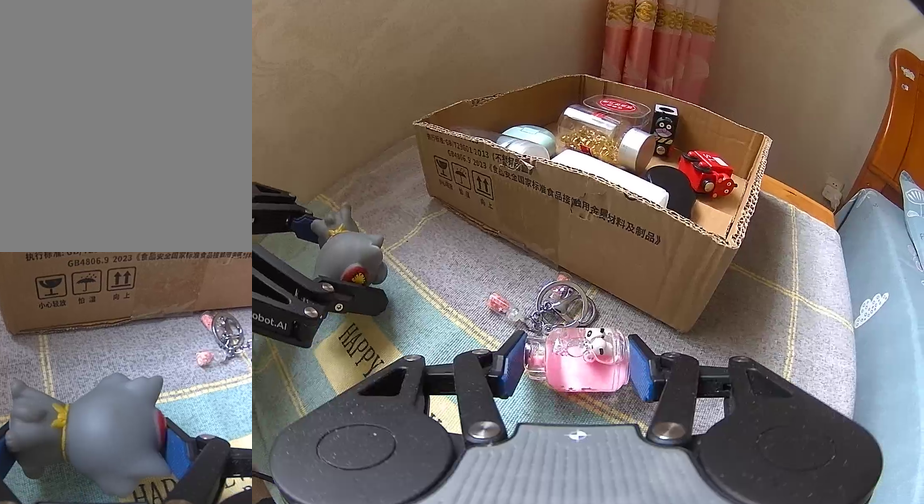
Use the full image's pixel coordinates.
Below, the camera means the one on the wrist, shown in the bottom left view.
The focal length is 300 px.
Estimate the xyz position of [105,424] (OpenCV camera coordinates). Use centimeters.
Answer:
(-0.8, 1.9, 11.7)

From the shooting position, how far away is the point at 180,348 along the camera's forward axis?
22.3 cm

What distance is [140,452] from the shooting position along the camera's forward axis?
0.117 m

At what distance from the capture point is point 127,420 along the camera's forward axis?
12.0 centimetres

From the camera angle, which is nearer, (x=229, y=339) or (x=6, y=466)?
(x=6, y=466)

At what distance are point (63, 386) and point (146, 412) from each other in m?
0.085

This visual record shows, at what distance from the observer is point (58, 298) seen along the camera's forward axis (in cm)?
19.3

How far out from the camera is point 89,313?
213mm

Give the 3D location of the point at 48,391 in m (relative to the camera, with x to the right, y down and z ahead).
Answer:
(-0.051, 0.010, 0.191)

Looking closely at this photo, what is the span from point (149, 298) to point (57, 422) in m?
0.132

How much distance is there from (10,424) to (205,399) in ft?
0.438

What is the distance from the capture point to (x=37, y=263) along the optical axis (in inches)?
6.52

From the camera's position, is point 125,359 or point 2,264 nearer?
point 2,264

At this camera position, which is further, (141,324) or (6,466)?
(141,324)

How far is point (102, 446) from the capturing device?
0.375 ft

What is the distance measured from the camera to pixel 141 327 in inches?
9.15

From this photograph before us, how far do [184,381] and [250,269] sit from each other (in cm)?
10.9
